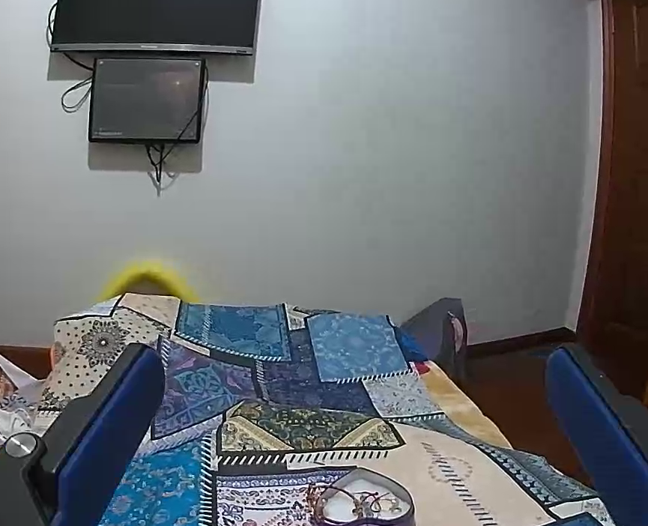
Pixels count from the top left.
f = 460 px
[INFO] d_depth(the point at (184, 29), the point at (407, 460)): 0.81 m
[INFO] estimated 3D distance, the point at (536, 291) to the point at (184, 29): 1.95 m
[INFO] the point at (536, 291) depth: 2.14 m
